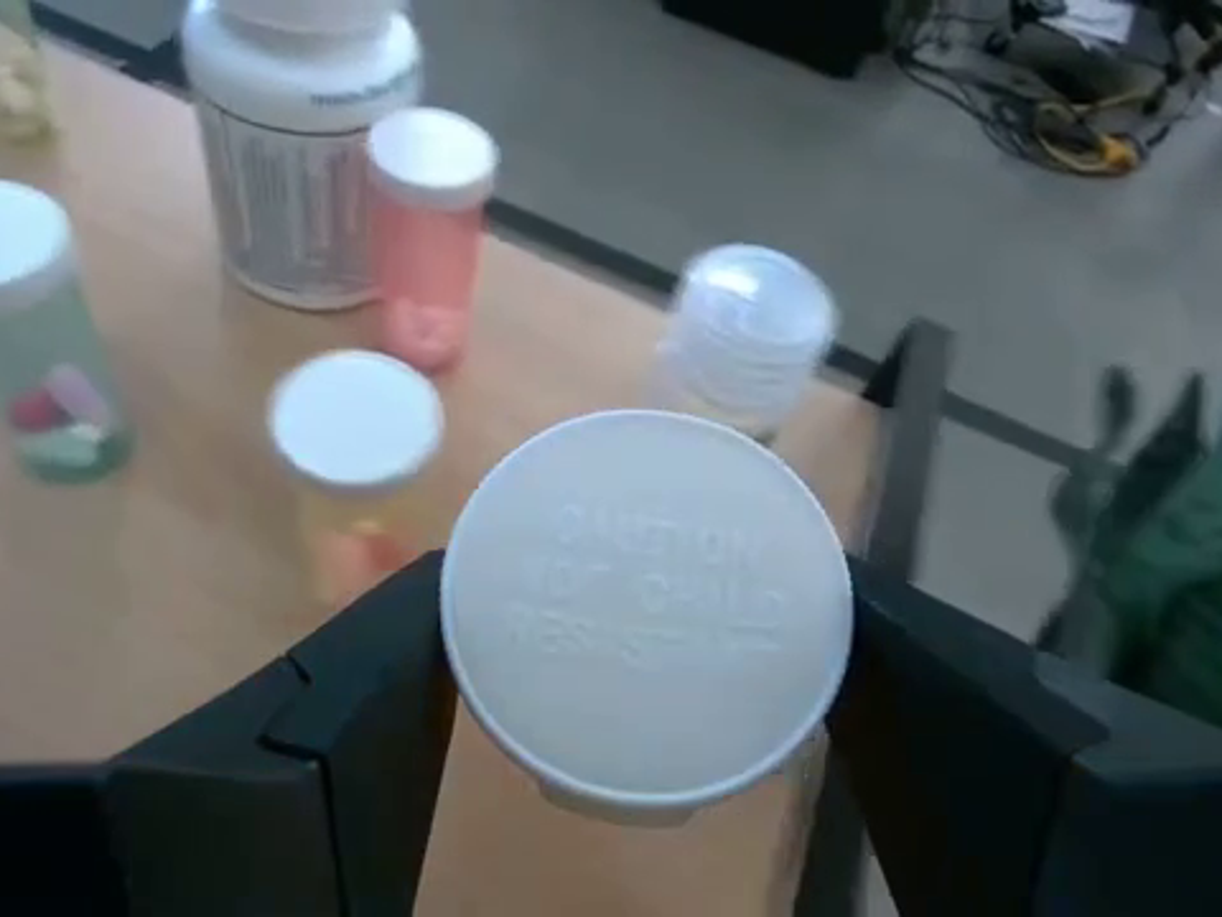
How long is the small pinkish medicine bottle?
Around 0.064 m long.
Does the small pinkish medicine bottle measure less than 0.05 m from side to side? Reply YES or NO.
YES
